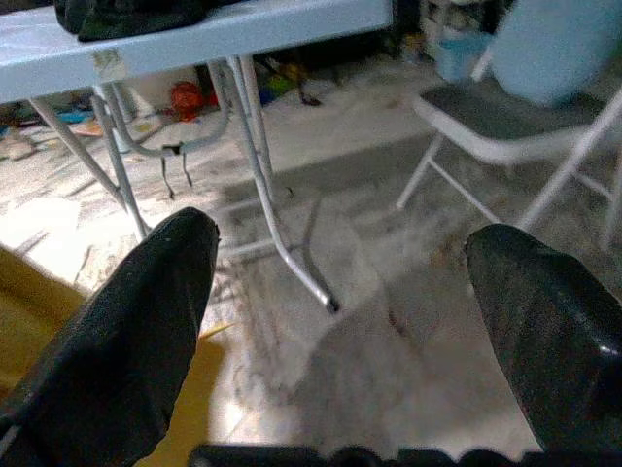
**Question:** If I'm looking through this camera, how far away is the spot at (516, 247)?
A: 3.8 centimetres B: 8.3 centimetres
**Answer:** B

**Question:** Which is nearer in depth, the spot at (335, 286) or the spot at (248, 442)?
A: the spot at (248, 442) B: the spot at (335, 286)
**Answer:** A

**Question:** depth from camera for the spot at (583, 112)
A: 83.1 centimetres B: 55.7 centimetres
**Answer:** A

